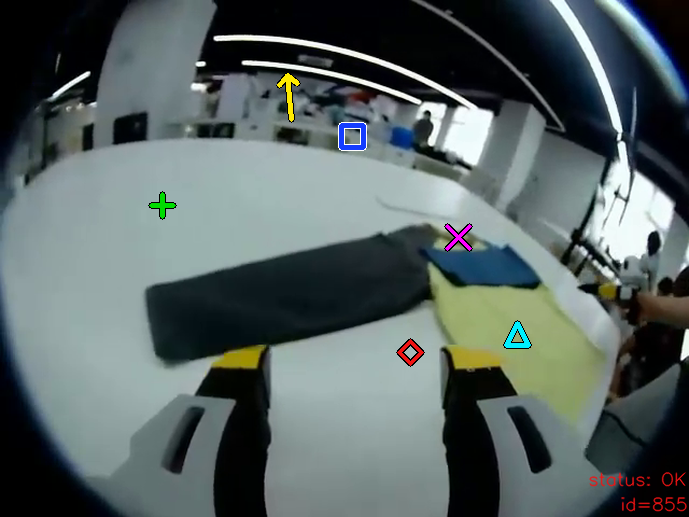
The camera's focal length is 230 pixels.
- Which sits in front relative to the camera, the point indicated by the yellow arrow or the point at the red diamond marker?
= point at the red diamond marker
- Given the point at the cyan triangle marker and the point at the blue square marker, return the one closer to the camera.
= point at the cyan triangle marker
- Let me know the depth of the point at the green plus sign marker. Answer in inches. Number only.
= 10.8
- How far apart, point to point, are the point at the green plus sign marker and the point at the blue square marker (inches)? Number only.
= 86.9
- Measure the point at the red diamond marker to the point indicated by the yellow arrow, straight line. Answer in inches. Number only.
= 256.5
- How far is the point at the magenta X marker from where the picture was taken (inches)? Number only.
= 17.3
